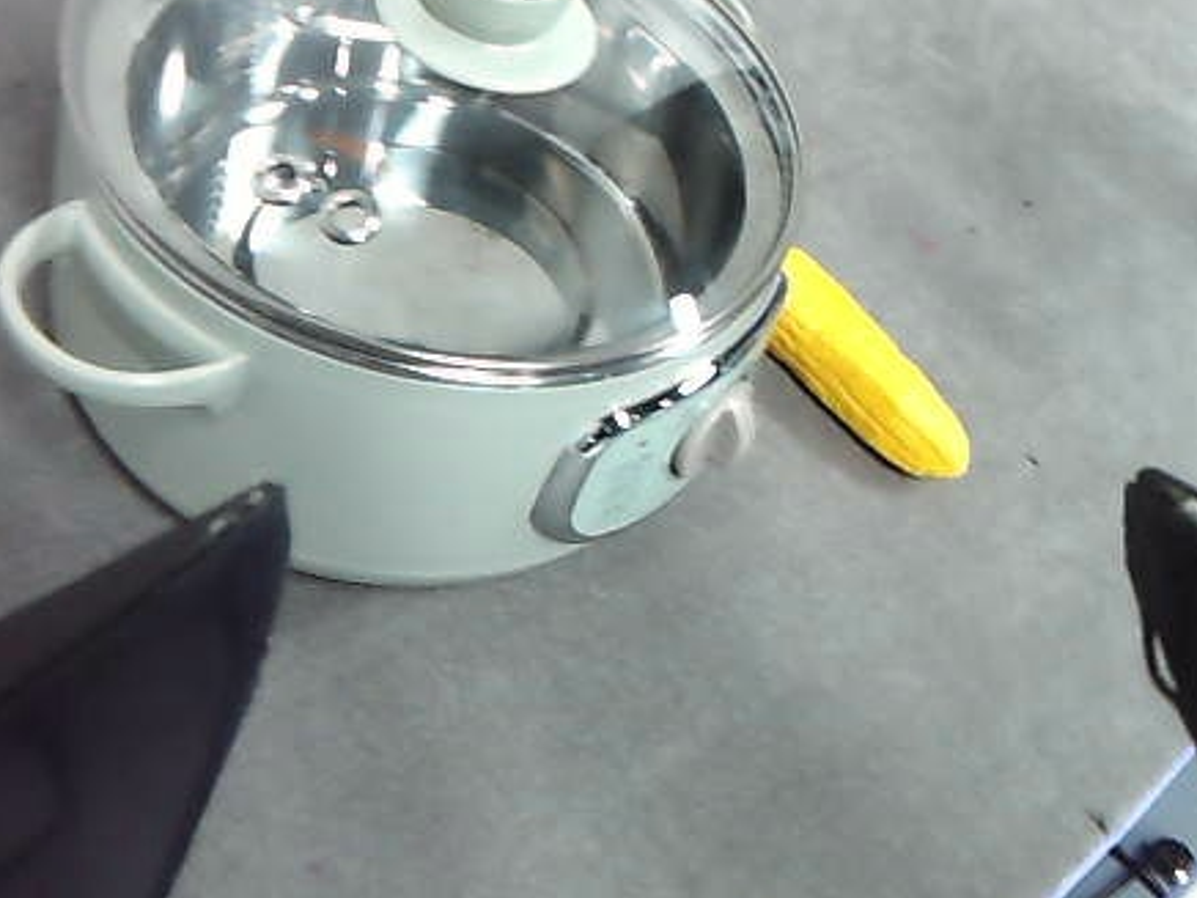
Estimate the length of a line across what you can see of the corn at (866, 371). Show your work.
Real size ≈ 3.9 cm
Edges: (829, 409), (893, 345)
Apparent size = √((893 − 829)² + (409 − 345)²) = 91 px
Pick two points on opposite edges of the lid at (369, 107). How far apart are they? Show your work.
Real size ≈ 23.6 cm
Edges: (65, 47), (792, 192)
Apparent size = √((792 − 65)² + (192 − 47)²) = 741 px
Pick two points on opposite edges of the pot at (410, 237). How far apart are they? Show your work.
Real size ≈ 21.6 cm
Edges: (60, 136), (769, 322)
Apparent size = √((769 − 60)² + (322 − 136)²) = 733 px
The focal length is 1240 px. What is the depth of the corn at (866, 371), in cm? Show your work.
Depth = focal length × real size / apparent size = 1240 × 3.9 / 91 = 53.1 cm
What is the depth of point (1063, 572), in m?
0.54
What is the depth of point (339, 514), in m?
0.37
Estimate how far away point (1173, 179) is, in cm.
77.2
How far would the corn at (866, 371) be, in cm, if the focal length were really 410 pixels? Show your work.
Depth = focal length × real size / apparent size = 410 × 3.9 / 91 = 17.6 cm
